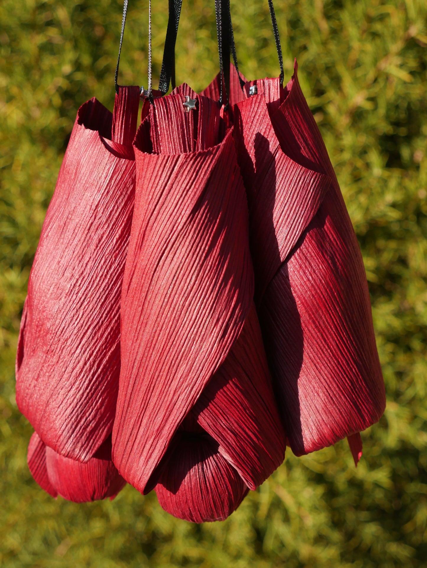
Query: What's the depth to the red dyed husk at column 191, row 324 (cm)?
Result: The depth is 17.8cm.
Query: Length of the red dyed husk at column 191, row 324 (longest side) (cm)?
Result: I'd say 11.5cm.
